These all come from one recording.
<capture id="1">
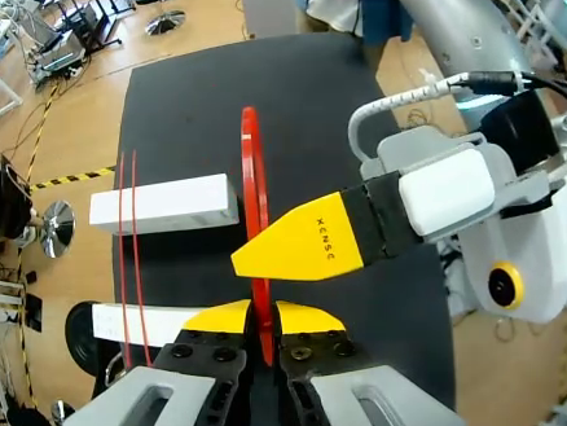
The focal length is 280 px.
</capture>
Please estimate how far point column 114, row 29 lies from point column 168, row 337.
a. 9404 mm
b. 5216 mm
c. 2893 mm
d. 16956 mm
c
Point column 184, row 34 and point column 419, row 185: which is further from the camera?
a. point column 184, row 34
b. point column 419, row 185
a
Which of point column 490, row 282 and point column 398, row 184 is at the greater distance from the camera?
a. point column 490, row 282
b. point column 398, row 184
a
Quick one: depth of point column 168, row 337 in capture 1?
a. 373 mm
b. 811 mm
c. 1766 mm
a
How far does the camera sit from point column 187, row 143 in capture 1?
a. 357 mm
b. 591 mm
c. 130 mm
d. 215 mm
b
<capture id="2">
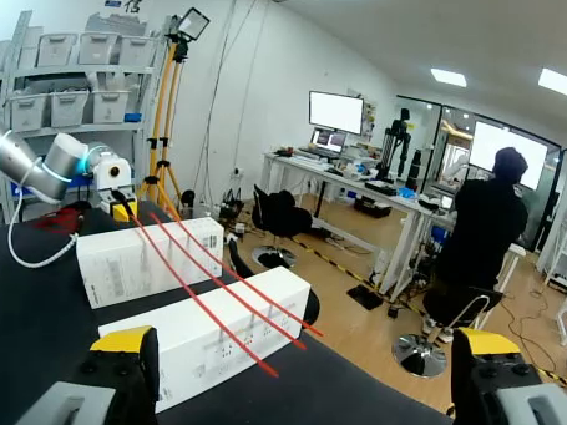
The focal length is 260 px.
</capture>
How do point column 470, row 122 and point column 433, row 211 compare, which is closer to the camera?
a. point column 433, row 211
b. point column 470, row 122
a
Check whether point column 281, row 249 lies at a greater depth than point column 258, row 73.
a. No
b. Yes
a
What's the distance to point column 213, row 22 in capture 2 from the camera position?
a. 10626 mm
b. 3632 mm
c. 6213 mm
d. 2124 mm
d
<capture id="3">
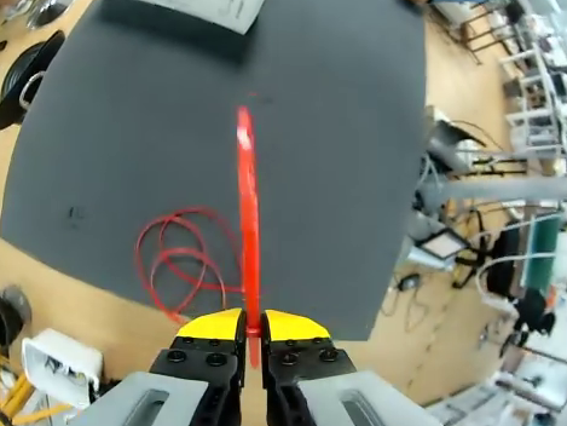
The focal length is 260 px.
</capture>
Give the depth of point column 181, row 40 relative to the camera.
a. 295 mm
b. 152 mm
a
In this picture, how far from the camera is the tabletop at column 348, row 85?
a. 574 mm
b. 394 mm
b
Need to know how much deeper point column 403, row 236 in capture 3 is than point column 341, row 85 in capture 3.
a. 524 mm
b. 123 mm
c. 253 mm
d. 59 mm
d
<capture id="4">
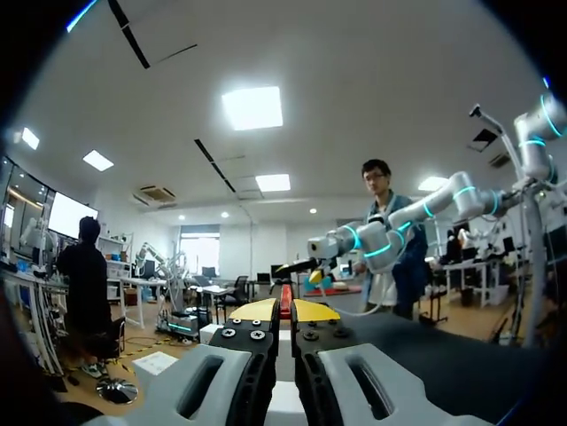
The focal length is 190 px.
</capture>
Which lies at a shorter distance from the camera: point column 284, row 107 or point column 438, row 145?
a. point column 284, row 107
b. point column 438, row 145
a
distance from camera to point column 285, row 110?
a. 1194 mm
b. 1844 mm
b
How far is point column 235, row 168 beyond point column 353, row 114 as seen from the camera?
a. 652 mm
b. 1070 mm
b
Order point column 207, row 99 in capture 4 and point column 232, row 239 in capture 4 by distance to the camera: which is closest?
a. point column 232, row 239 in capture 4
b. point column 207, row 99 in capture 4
b
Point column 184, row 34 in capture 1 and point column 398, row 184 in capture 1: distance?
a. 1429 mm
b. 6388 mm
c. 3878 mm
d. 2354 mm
d
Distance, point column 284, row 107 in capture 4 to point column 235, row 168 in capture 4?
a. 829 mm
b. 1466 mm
b
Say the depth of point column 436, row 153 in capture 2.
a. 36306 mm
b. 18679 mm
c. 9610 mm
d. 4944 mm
d
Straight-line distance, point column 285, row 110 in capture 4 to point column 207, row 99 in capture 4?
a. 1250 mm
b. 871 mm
b
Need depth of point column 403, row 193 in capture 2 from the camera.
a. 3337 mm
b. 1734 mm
b
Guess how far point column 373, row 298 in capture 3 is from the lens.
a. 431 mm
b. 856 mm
a
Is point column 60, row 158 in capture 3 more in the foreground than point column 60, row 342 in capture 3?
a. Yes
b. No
a
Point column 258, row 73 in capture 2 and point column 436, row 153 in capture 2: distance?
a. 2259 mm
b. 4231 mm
b
